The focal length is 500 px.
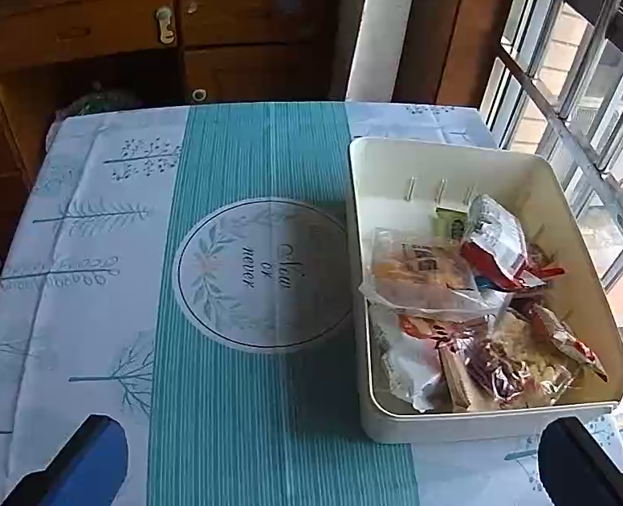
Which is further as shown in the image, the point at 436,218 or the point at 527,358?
the point at 436,218

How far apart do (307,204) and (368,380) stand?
0.277 m

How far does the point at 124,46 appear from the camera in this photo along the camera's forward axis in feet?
3.310

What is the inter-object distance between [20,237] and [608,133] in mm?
768

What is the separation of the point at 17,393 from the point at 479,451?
0.443 m

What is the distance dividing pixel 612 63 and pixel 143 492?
0.737 meters

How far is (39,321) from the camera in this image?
46.2cm

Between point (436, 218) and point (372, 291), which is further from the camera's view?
point (436, 218)

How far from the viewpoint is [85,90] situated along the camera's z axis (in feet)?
4.699

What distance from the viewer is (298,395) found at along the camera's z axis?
0.434m

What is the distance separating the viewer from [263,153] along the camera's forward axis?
64.1 centimetres

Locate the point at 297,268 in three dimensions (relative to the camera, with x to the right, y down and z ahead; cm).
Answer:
(-1.5, 1.7, 52.5)

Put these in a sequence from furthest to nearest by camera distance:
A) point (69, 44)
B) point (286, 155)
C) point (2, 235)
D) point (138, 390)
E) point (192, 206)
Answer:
1. point (2, 235)
2. point (69, 44)
3. point (286, 155)
4. point (192, 206)
5. point (138, 390)

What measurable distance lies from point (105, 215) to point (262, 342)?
256 millimetres

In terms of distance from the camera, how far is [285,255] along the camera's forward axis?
1.755ft

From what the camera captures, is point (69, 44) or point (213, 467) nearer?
point (213, 467)

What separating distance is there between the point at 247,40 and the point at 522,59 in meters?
0.604

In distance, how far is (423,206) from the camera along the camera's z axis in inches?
23.25

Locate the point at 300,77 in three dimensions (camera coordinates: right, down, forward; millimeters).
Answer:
(-28, -421, 1142)

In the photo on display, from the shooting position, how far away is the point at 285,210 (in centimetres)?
57.6

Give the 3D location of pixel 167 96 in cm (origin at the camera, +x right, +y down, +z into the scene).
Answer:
(-46.5, -50.7, 150.4)

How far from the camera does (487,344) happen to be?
0.386 metres

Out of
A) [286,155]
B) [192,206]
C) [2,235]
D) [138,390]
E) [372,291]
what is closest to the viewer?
[372,291]
